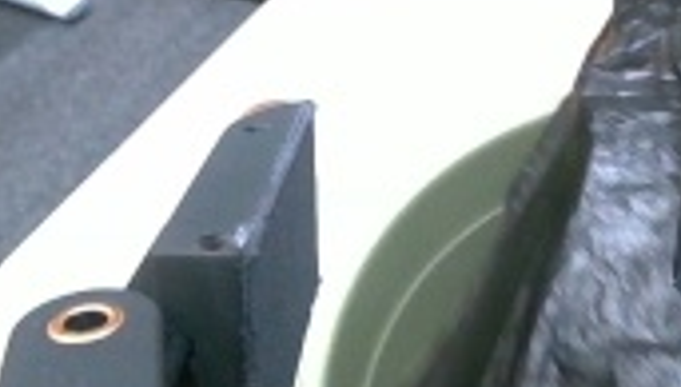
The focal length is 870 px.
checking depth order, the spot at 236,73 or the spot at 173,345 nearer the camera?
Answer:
The spot at 173,345.
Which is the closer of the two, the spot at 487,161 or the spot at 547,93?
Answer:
The spot at 487,161.
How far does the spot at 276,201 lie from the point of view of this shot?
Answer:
8.4 centimeters.
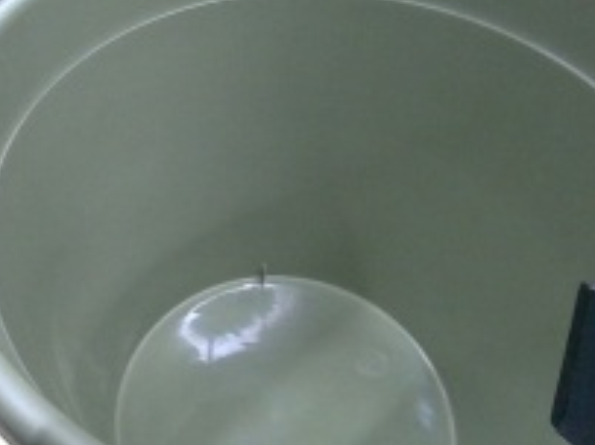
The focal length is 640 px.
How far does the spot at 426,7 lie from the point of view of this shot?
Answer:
21.6 centimeters.
